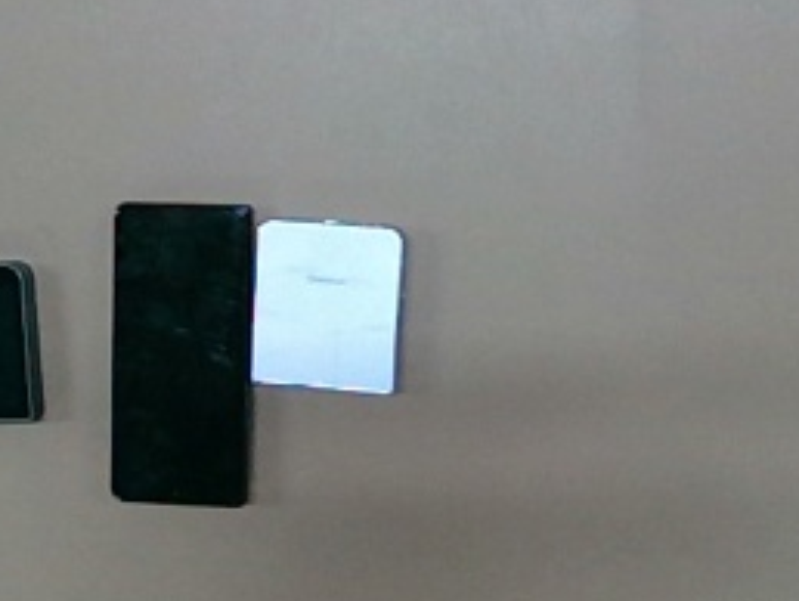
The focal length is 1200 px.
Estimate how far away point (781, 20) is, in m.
0.600
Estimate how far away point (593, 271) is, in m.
0.615
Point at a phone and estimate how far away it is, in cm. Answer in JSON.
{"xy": [181, 376], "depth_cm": 62.0}
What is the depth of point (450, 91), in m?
0.612
